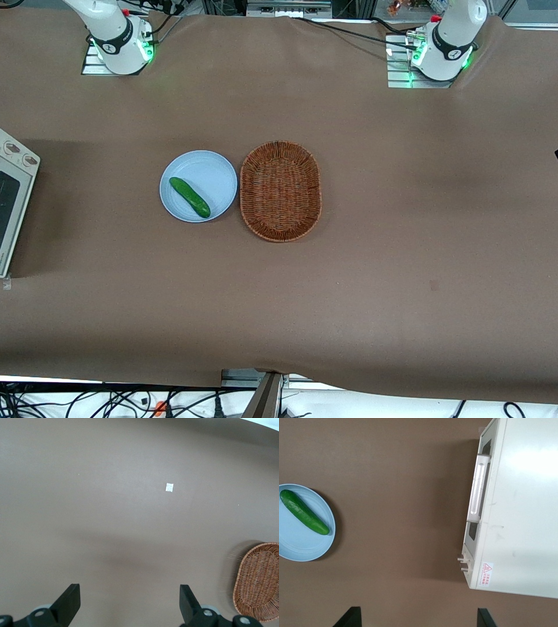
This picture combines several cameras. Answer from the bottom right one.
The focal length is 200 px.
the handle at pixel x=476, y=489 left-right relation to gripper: right
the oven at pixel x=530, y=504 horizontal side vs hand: right
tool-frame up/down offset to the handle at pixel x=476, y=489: up 12.3 cm
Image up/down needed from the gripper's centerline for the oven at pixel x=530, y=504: up
